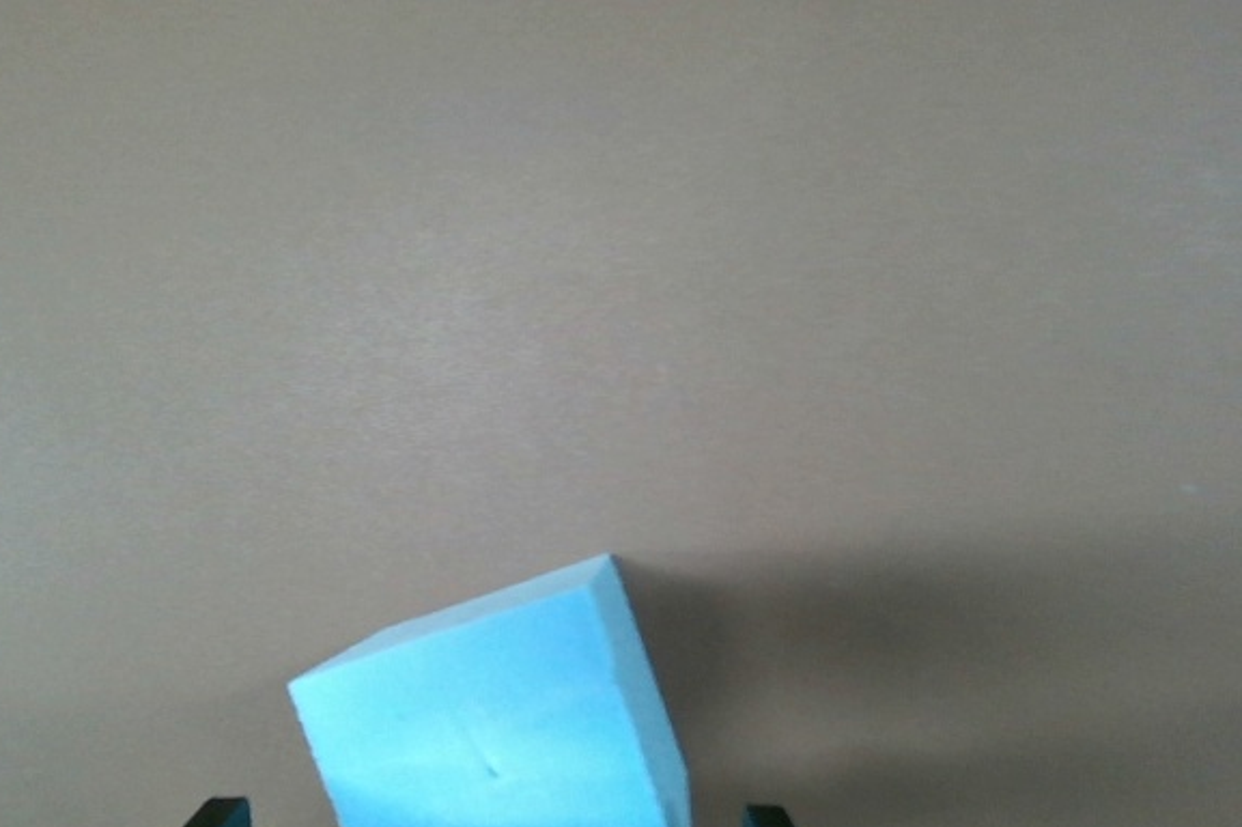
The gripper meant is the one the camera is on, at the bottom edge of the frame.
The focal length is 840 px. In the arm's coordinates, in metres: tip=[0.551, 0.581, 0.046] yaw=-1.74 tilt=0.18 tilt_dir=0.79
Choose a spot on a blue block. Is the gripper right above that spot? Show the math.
Blue block: pixel (494, 746)
Spot straight below the gripper: (503, 821)
Error right in the image ≈ 0.001 m
Error up in the image ≈ 0.018 m
Image right, in the arm's axes = (cos(yaw), sin(yaw)) = (cos(-1.74), sin(-1.74)) = (-0.168, -0.986)
Image up, in the arm's axes = (-sin(yaw), cos(yaw)) = (0.986, -0.168)
Move = error right × image right + error up × image up = 0.001 × (-0.168, -0.986) + 0.018 × (0.986, -0.168) = (0.018, -0.004) m
Goal = tip + move = (0.551, 0.581) + (0.018, -0.004) = (0.569, 0.577) m
Distance to move = √(0.018² + (-0.004)²) = 0.018 m
Lined up (within 0.02 m)? 0.018 < 0.02, so yes
